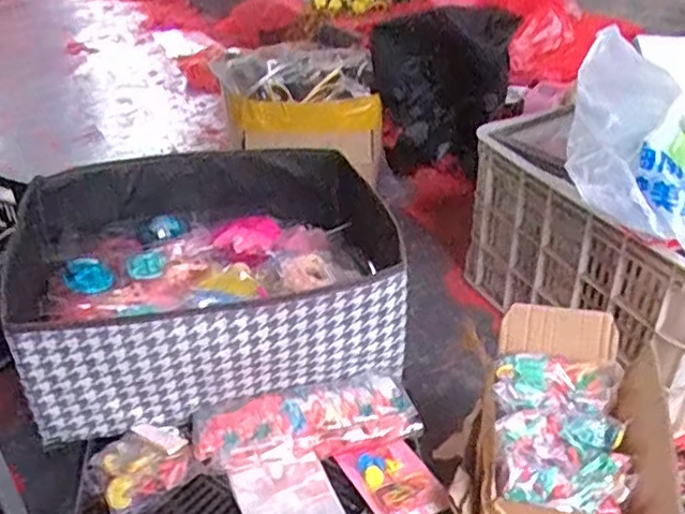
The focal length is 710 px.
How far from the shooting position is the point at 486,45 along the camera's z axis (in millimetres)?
1438

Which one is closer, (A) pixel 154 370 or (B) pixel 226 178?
(A) pixel 154 370

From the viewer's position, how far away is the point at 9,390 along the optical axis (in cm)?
115.1

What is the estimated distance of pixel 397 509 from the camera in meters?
0.701

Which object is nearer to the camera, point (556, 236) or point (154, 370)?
point (154, 370)

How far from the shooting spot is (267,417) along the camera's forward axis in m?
0.741

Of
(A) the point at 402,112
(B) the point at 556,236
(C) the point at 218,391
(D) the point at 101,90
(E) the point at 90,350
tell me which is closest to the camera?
(E) the point at 90,350

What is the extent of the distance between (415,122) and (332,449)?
0.924 metres

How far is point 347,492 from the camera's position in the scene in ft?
2.446

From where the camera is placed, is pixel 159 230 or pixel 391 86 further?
pixel 391 86

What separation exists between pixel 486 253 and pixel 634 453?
0.581 meters

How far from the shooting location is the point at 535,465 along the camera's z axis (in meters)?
0.719

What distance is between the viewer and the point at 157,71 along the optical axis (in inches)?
92.32

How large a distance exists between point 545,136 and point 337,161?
38.5cm

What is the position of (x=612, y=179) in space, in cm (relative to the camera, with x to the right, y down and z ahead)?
(34.4, -9.8, 90.0)

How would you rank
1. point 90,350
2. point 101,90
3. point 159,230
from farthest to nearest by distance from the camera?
point 101,90 → point 159,230 → point 90,350

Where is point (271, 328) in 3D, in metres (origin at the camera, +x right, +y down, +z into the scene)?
(-0.072, 0.073, 0.725)

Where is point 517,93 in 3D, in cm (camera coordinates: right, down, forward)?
(38.1, -35.5, 155.2)

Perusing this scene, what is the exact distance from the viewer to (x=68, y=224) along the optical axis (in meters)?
0.962

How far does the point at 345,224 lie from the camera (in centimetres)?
100.9

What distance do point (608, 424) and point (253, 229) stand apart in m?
0.492

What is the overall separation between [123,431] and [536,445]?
449mm

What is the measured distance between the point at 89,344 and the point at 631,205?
65.2cm
